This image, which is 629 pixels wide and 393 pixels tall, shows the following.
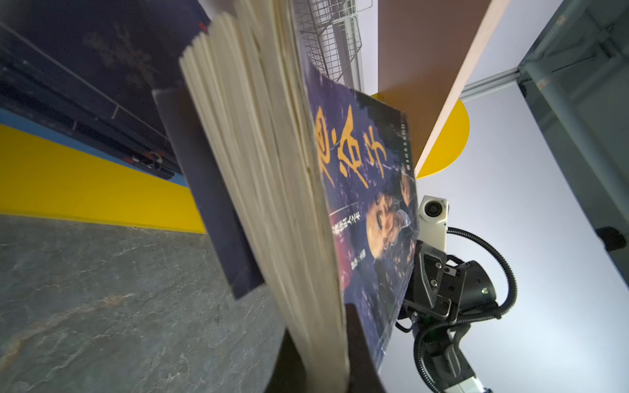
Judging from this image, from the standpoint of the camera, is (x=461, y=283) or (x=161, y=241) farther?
(x=161, y=241)

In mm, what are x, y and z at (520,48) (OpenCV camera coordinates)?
(660, -441, 718)

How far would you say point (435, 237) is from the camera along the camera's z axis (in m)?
0.294

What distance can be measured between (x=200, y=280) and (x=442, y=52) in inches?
17.44

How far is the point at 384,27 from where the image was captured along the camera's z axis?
30.9 centimetres

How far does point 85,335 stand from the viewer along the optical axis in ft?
0.731

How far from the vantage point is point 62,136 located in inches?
5.17

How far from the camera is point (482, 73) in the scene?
0.794 m

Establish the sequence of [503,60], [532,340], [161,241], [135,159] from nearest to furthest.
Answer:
[135,159] < [161,241] < [532,340] < [503,60]

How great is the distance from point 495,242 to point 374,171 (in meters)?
0.786

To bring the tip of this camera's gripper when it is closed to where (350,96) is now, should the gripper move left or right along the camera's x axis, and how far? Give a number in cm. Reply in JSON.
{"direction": "right", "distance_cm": 2.5}

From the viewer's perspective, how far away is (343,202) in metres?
0.125

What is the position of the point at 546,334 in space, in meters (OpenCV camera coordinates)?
(0.673, 0.390, 0.650)

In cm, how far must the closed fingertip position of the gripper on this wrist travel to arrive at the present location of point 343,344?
3.7

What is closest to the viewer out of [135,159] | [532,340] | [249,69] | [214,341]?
[249,69]

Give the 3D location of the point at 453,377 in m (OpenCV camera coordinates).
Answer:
(0.189, 0.240, 0.307)

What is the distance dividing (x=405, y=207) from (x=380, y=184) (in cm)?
5.9

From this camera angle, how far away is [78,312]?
22.2 centimetres

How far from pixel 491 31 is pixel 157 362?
454 millimetres

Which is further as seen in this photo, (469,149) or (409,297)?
(469,149)

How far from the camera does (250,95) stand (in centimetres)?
5.6

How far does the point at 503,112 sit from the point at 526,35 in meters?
0.226

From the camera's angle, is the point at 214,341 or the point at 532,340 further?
the point at 532,340

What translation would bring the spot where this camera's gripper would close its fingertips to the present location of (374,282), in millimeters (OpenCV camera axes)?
(36, 1, 44)

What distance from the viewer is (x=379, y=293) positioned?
0.140m

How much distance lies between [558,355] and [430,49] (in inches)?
36.31

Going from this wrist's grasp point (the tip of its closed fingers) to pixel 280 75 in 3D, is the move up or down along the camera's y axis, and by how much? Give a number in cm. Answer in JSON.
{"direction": "up", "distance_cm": 7.8}
